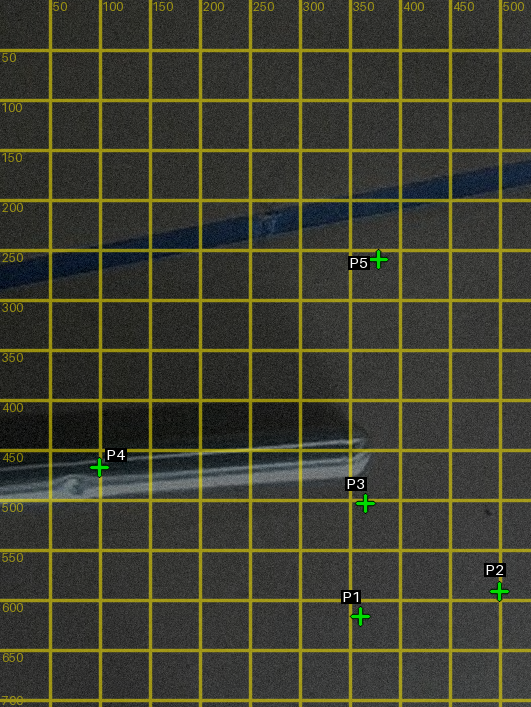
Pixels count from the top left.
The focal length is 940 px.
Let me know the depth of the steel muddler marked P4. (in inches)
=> 14.9 in or so.
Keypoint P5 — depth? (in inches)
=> 15.4 in, roughly.
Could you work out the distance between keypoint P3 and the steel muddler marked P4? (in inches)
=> It comes to 4.4 in.
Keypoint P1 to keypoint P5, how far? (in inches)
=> Best guess: 5.9 in.
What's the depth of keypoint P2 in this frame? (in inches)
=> Roughly 15.3 in.
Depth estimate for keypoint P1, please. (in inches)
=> Approximately 15.3 in.
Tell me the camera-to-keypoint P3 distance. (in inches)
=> Keypoint P3 sits about 15.4 in away.
